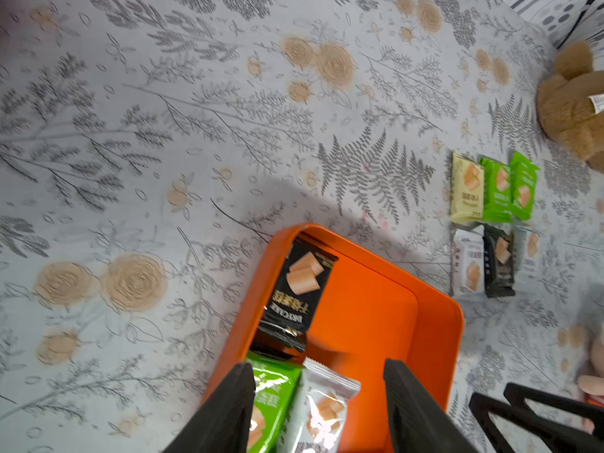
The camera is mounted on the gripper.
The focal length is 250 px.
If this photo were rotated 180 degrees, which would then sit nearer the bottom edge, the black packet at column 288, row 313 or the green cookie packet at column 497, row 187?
The green cookie packet
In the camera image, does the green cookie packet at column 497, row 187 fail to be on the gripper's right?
No
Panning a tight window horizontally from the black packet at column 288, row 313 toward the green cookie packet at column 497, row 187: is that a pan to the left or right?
Right
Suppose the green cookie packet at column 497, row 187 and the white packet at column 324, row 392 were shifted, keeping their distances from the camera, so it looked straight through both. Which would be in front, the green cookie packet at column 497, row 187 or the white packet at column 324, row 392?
The white packet
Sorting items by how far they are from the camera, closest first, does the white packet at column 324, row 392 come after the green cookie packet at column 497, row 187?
No
